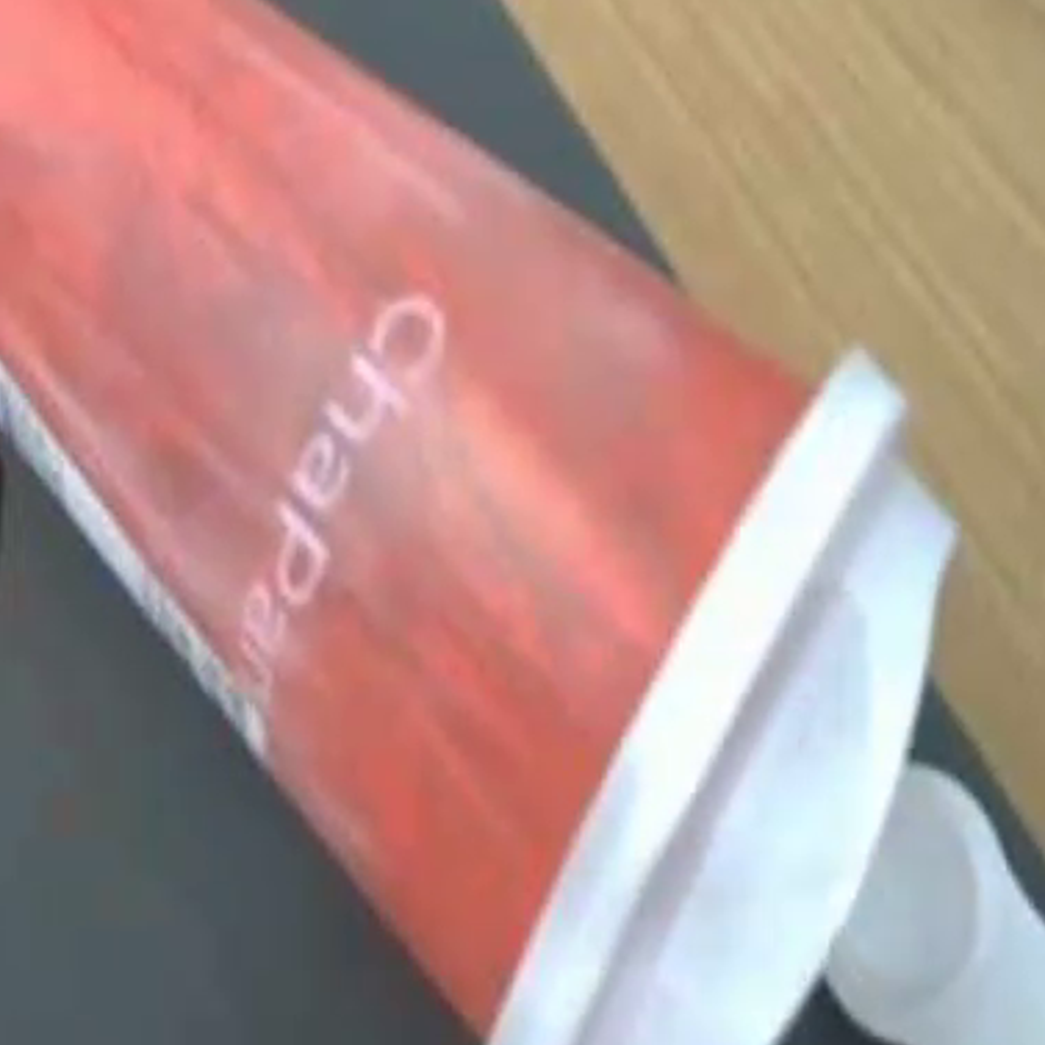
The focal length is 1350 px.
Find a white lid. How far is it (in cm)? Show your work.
Position in the image: (710, 877)
Opposite edges: (632, 727), (874, 839)
Size in pixels = √((874 − 632)² + (839 − 727)²) = 267 px
True size ≈ 2.9 cm
Distance from the camera = focal length × true size ÷ size in pixels = 1350 × 2.9 ÷ 267 = 14.7 cm
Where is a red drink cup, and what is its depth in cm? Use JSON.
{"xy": [555, 594], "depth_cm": 15.4}
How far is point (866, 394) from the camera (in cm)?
16.6
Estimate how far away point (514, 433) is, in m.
0.16
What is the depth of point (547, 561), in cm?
15.6
